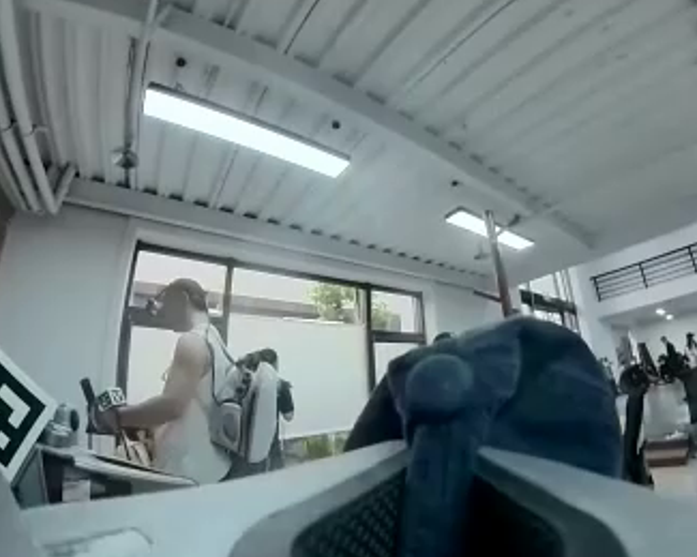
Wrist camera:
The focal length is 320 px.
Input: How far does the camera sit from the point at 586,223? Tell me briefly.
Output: 312 cm, roughly.
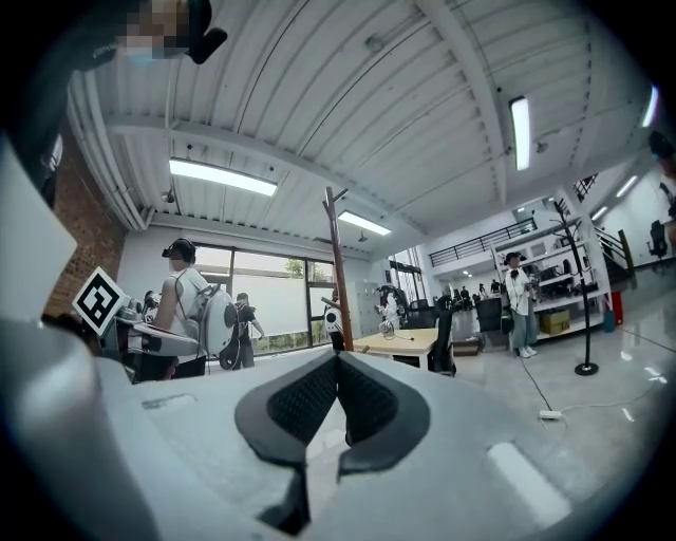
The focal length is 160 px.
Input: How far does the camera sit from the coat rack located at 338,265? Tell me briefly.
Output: 62 cm, roughly.
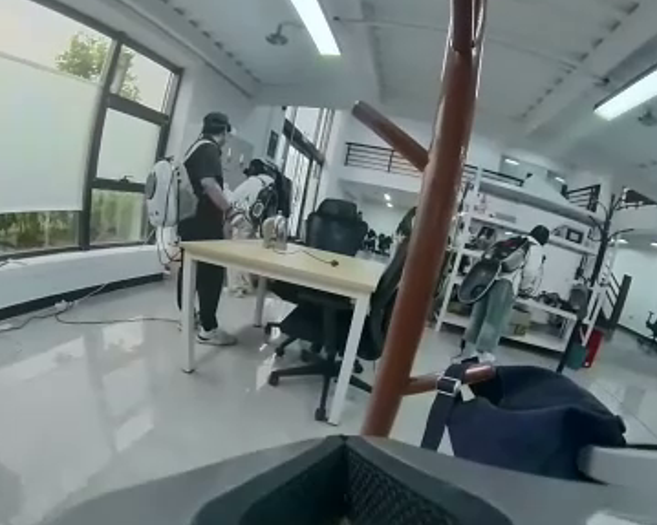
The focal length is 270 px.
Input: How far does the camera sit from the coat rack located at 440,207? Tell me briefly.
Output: 22 cm, roughly.
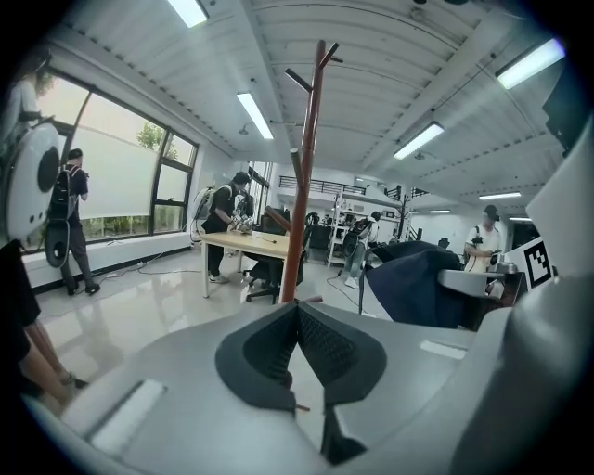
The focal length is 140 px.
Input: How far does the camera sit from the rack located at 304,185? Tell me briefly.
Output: 31 cm, roughly.
